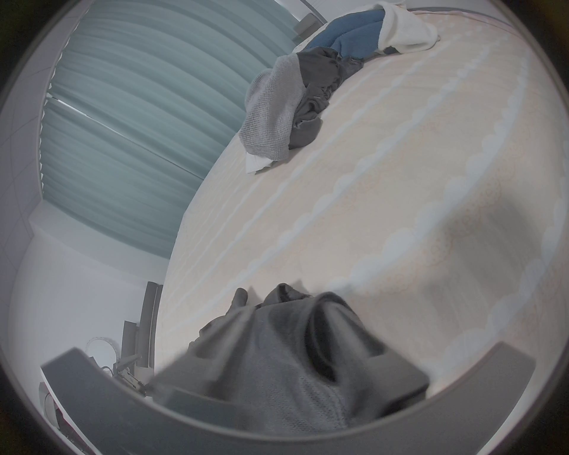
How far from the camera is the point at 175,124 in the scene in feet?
3.321

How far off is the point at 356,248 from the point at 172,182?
6.055 feet

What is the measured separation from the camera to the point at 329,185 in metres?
0.153

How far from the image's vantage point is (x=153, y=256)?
77.72 inches

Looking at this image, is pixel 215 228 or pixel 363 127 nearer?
pixel 363 127

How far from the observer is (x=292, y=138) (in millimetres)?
205

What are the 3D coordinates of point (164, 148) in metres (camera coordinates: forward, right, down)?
(1.114, -1.131, -0.747)

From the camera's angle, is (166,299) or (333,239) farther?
(166,299)

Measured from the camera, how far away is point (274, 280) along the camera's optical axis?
15.7 centimetres

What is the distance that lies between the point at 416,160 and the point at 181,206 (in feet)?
6.641

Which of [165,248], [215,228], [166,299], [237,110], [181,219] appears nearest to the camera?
[215,228]

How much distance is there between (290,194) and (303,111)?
14.1 centimetres

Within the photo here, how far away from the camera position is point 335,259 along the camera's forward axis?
0.118 m

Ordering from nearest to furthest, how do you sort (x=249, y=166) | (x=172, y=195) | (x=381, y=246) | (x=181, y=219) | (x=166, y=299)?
(x=381, y=246), (x=249, y=166), (x=166, y=299), (x=172, y=195), (x=181, y=219)

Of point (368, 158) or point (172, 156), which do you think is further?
point (172, 156)

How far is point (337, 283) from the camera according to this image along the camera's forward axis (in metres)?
0.110

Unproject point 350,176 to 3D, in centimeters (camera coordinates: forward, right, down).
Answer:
(13.7, 6.4, -4.9)

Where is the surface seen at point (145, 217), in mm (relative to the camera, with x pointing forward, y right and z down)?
(1544, -1779, -132)

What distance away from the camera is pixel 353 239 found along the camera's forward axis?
114mm

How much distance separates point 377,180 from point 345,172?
0.119ft

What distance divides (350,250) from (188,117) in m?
1.577

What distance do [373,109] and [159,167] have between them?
70.83 inches

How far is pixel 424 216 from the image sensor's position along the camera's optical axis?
0.080 metres
